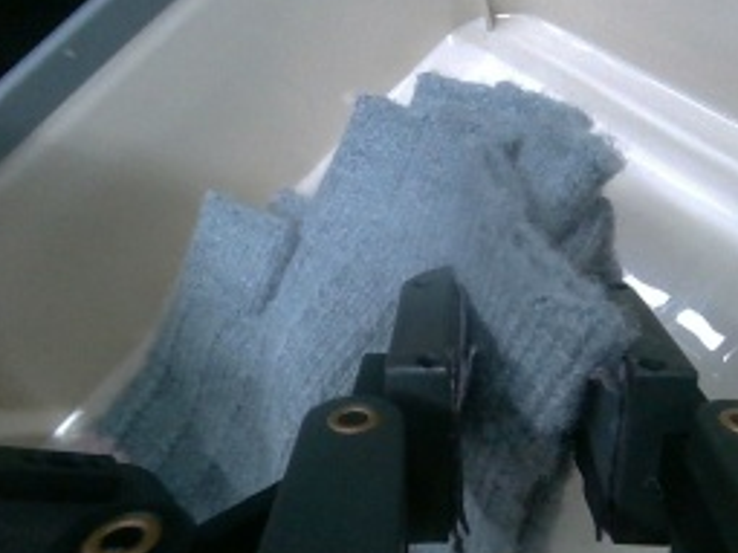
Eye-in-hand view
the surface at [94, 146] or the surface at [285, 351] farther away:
The surface at [94, 146]
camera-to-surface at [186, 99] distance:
186 millimetres
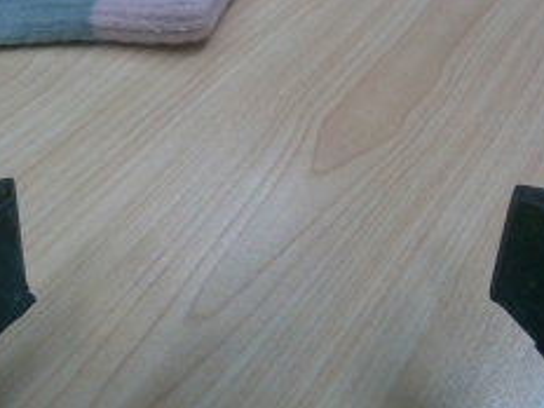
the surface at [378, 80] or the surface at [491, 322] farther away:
The surface at [378, 80]
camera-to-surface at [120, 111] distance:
179 millimetres
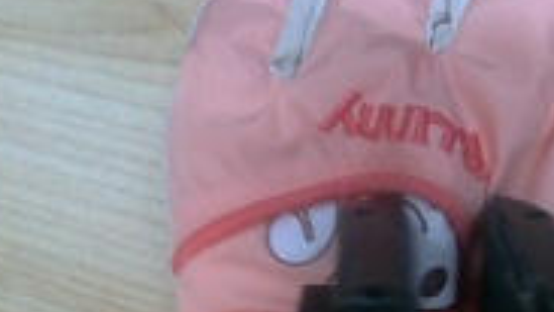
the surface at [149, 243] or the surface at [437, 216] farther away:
The surface at [149, 243]
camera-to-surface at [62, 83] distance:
154 millimetres
